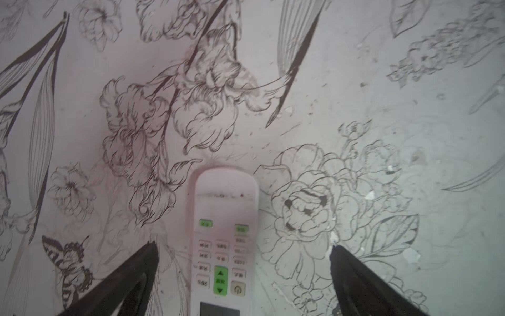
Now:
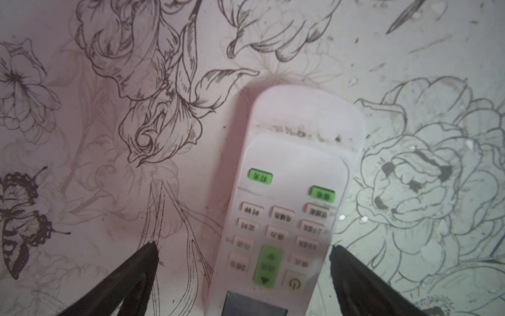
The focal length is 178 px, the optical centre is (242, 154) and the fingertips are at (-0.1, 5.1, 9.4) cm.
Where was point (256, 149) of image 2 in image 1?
[200, 208]
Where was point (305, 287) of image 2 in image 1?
[245, 291]
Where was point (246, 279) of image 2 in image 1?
[209, 291]
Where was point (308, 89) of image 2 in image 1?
[223, 170]
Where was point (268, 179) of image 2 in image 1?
[210, 224]
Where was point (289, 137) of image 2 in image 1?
[216, 198]
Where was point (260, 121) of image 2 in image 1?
[199, 192]
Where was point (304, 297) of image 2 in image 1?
[247, 299]
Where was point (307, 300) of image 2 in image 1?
[250, 301]
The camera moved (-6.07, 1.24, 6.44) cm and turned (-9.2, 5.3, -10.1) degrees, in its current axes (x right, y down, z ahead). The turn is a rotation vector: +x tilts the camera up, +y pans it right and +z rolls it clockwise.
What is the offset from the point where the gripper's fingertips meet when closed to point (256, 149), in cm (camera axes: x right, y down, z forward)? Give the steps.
Match in image 1: (200, 208)
Lens distortion: small
Without the rotation = (200, 208) rotated by (9.2, -5.3, 10.1) degrees = (177, 170)
Shift in x = 177 - 256 = -79 px
Pixels from centre = 177 - 242 = -65 px
Depth = (focal length * move right - pixels from centre * move ahead) / shift = (178 * (-6.07) - (-65) * 6.44) / (-79) = (-1080.46 - (-418.6)) / (-79) = -661.86 / (-79) = 8.4 cm
Right of the camera = (x - centre x) * depth / focal length = (256 - 242) * 8.4 / 178 = 0.7 cm
Down from the camera = (y - centre y) * depth / focal length = (149 - 154) * 8.4 / 178 = -0.2 cm
From the fingertips = (right, down, depth) - fingertips = (0.7, -0.2, 8.4) - (-0.1, 5.1, 9.4) = (0.8, -5.3, -1.0) cm
If I closed now, would that point be between the fingertips? no
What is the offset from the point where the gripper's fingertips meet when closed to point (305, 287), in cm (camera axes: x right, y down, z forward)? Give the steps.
Match in image 1: (245, 291)
Lens distortion: small
Without the rotation = (245, 291) rotated by (9.2, -5.3, 10.1) degrees = (210, 248)
Shift in x = 210 - 305 = -95 px
Pixels from centre = 210 - 242 = -32 px
Depth = (focal length * move right - pixels from centre * move ahead) / shift = (178 * (-6.07) - (-32) * 6.44) / (-95) = (-1080.46 - (-206.08)) / (-95) = -874.38 / (-95) = 9.2 cm
Right of the camera ~ 3.3 cm
Down from the camera ~ 6.5 cm
From the fingertips = (right, down, depth) - fingertips = (3.3, 6.5, 9.2) - (-0.1, 5.1, 9.4) = (3.4, 1.4, -0.2) cm
If I closed now, would that point be between the fingertips? maybe
